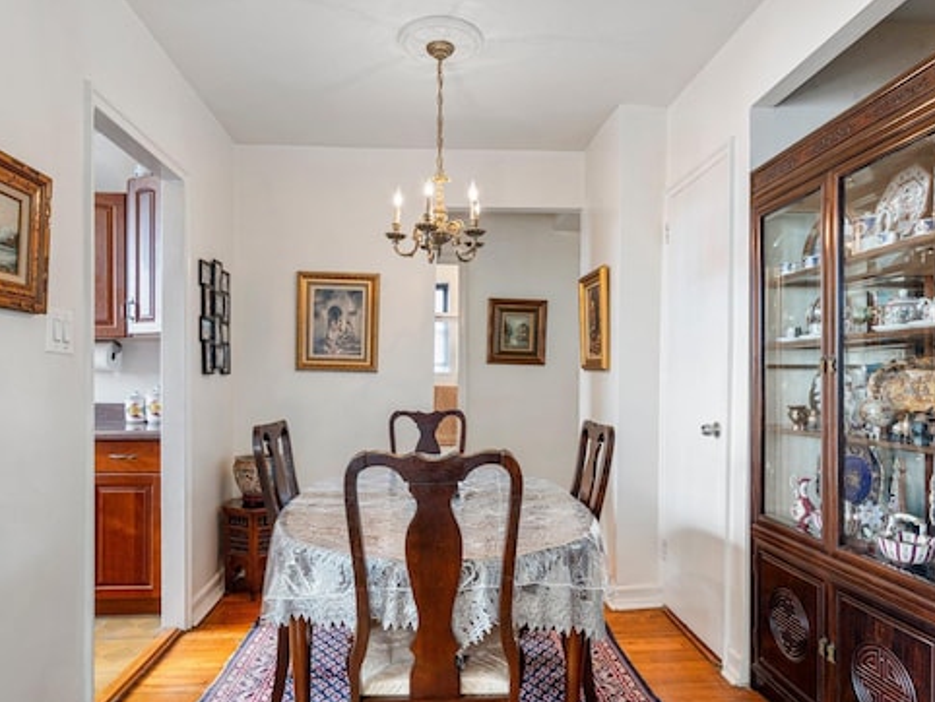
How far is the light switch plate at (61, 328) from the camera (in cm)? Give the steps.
Opposite edges: (59, 309), (59, 353)
True size ~ 13.6 cm
Size in pixels = 353 - 309 = 44 px
Focal length ~ 620 px
Depth = focal length * true size / size in pixels = 620 * 13.6 / 44 = 191.6 cm
